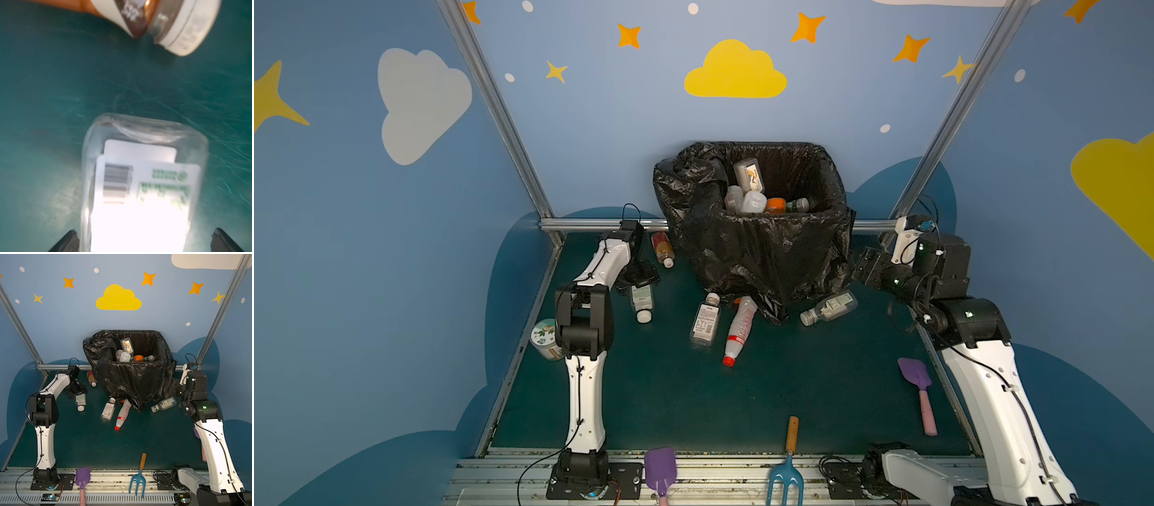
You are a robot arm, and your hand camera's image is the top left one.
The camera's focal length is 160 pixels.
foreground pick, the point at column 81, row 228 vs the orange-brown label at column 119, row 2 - the orange-brown label at column 119, row 2
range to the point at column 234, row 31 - 10.5 cm
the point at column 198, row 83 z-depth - 11.1 cm
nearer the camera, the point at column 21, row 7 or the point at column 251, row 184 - the point at column 21, row 7
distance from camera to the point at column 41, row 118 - 11.7 cm
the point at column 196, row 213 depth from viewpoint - 13.2 cm
